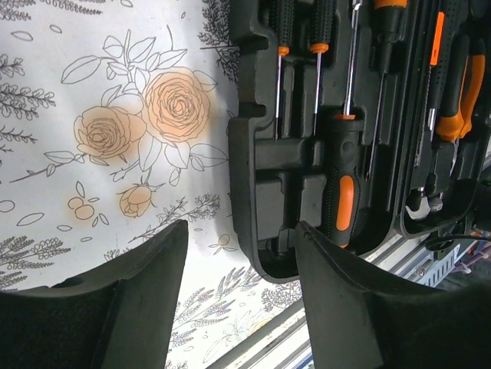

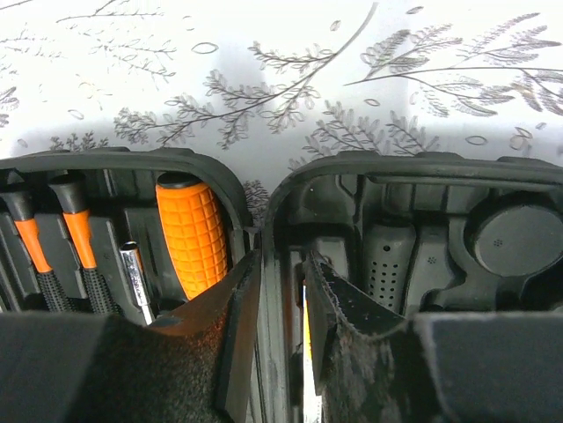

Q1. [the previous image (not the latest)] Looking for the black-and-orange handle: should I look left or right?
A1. Right.

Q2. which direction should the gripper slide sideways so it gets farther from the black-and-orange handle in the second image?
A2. Right.

